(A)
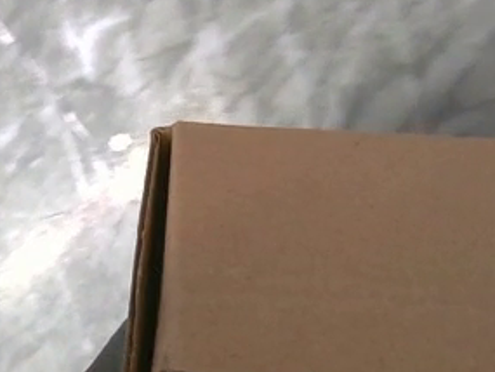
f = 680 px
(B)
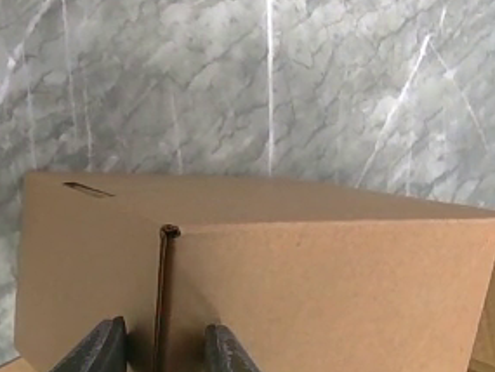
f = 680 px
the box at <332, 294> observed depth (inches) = 6.5
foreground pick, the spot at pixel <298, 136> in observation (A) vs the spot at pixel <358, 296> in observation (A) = spot at pixel <358, 296> in observation (A)
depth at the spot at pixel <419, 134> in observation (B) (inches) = 12.4
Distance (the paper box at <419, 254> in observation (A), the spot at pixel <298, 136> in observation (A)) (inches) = 1.3
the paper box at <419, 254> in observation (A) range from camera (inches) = 4.1
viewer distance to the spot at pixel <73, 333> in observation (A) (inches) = 9.8
